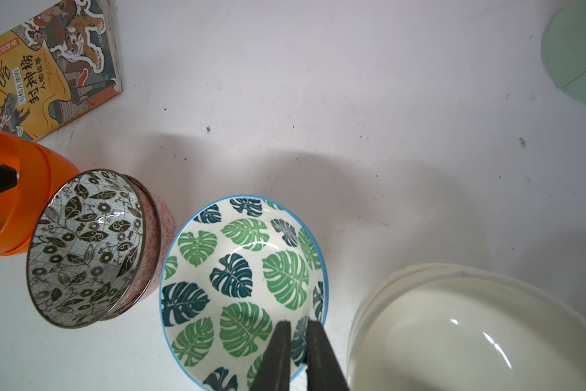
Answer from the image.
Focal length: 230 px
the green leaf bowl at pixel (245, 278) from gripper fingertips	11.4 centimeters
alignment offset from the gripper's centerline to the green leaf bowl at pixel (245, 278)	4.4 centimeters left, 5.7 centimeters down
